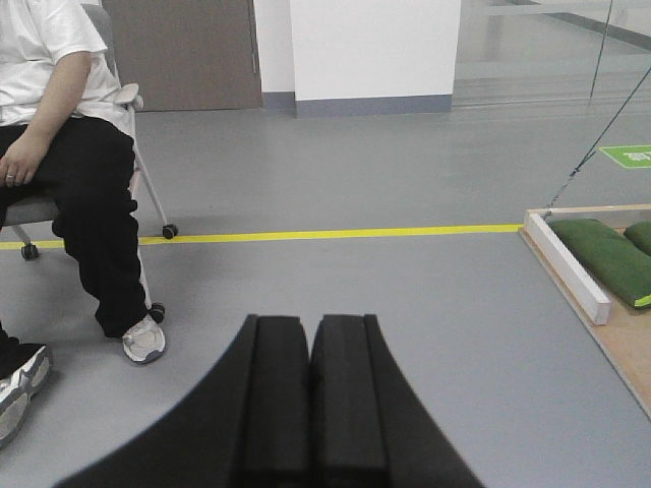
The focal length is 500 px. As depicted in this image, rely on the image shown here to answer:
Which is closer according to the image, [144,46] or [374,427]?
[374,427]

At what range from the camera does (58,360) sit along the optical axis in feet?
4.501

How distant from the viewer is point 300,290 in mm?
1596

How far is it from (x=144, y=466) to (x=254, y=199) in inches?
83.22

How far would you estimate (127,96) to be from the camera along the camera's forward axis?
4.654ft

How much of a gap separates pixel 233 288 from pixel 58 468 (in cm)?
67.7

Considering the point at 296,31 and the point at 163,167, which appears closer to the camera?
the point at 163,167

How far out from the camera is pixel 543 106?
3103 millimetres

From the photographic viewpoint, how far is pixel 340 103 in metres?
3.095

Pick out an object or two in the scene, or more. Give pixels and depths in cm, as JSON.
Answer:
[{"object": "seated person", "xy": [61, 153], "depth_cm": 118.4}]

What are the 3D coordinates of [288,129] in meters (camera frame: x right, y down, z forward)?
(-0.160, -0.543, 2.945)

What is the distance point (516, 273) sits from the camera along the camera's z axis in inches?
63.98

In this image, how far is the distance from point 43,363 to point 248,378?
1.366 m

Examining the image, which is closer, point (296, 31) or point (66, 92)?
point (66, 92)

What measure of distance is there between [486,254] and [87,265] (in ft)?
4.031

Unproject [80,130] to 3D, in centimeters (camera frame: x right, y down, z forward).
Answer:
(-56.9, -22.4, 123.7)

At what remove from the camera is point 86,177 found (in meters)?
1.139

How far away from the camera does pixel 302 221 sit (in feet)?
6.525
